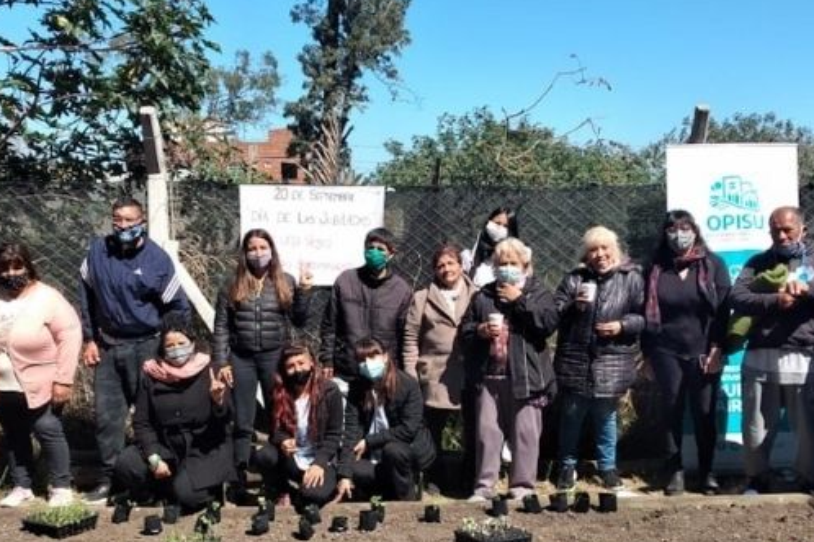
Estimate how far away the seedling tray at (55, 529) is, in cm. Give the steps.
Edge pixels: (21, 528), (97, 524)
True span ≈ 38.4 cm
Span in pixels = √((97 - 21)² + (528 - 524)²) = 76 px
Focal length ≈ 890 px
Depth = focal length · true span / span in pixels = 890 · 38.4 / 76 = 449.7 cm
